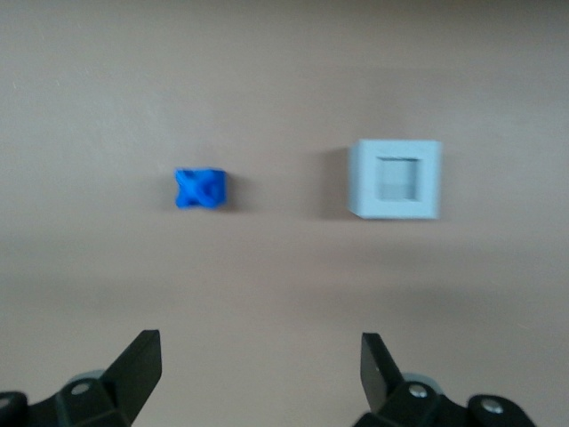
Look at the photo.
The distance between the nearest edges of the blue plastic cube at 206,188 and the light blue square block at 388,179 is 163 millimeters.
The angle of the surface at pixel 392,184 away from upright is 87 degrees.
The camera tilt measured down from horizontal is 84 degrees.
